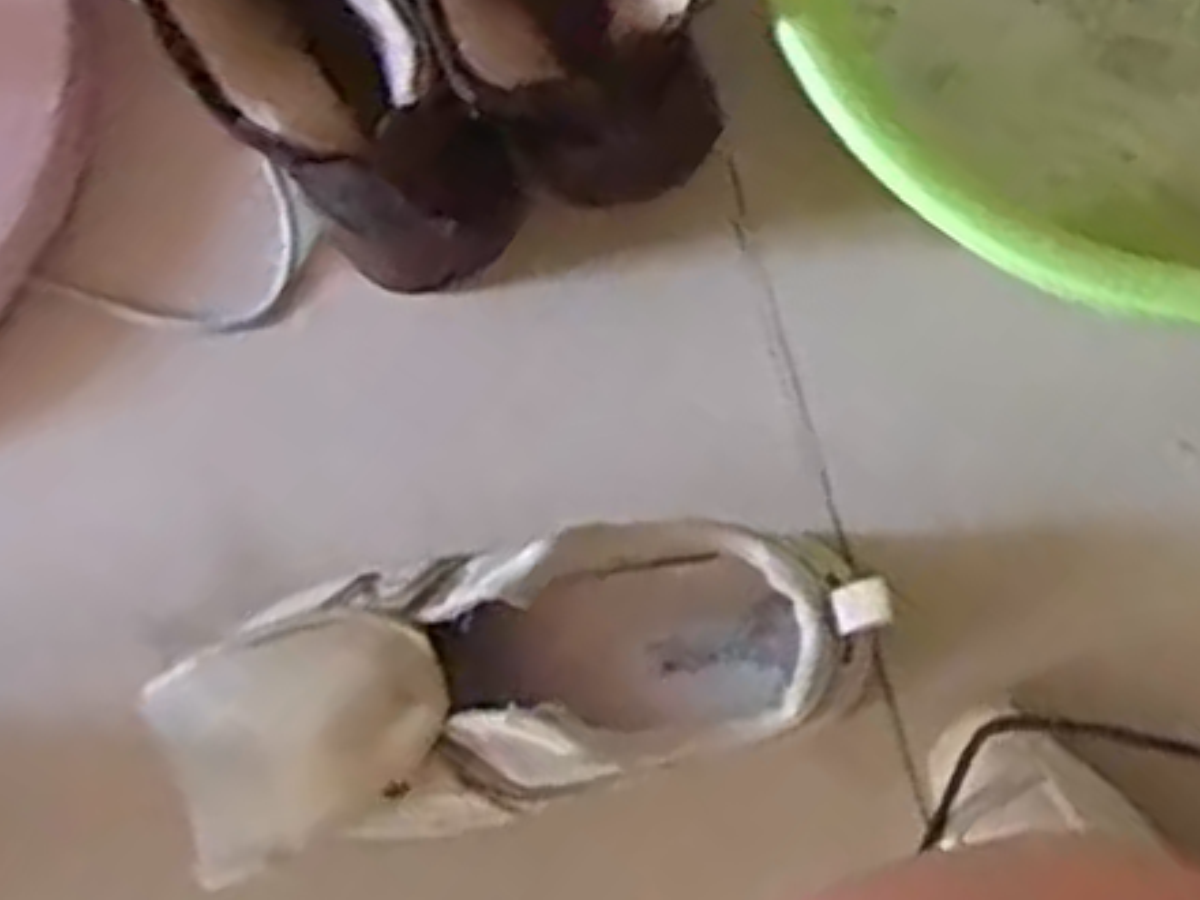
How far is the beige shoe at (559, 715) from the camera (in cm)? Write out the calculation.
Opposite edges: (163, 758), (889, 596)
True span parallel to the image plane ≈ 27.6 cm
Span in pixels = √((889 − 163)² + (758 − 596)²) = 744 px
Focal length ≈ 1670 px
Distance from the camera = focal length × true span ÷ span in pixels = 1670 × 27.6 ÷ 744 = 62.0 cm
